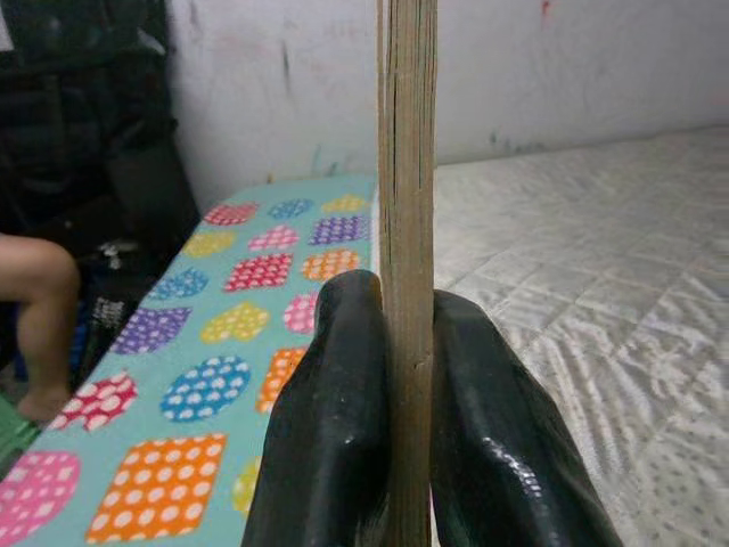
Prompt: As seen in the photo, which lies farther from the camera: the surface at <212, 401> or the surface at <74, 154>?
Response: the surface at <74, 154>

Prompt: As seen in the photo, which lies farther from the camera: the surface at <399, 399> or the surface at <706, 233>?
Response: the surface at <706, 233>

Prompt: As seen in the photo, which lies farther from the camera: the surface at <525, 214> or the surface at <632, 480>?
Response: the surface at <525, 214>

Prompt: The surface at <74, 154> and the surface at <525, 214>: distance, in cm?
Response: 102.7 centimetres

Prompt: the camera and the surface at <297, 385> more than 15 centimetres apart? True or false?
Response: false

